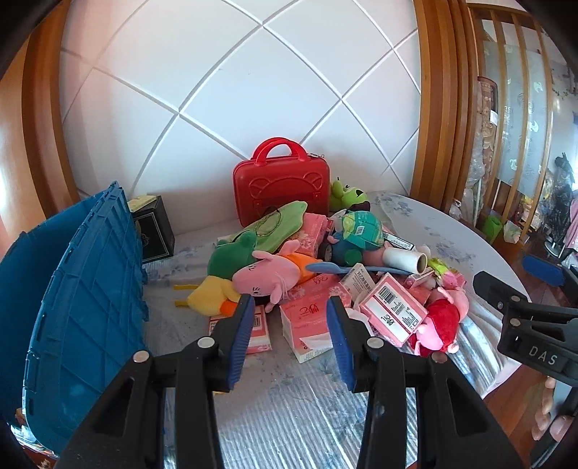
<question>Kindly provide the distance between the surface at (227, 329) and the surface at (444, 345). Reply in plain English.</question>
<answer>Measured in 3D, the distance from the surface at (227, 329) to the surface at (444, 345) is 0.401 m.</answer>
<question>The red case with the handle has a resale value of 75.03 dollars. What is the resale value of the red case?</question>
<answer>75.03 dollars</answer>
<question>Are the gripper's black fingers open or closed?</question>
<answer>Open</answer>
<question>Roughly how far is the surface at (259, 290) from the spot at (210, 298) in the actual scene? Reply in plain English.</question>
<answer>The surface at (259, 290) and the spot at (210, 298) are 0.097 m apart.</answer>
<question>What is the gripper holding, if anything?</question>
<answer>The gripper doesn't appear to be holding anything.</answer>
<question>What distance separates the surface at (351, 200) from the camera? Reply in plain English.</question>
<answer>In camera coordinates, the surface at (351, 200) has a depth of 0.750 m.</answer>
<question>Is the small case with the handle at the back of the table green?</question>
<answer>No</answer>
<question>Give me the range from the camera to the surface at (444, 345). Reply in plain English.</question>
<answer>The surface at (444, 345) has a depth from the camera of 0.288 m.</answer>
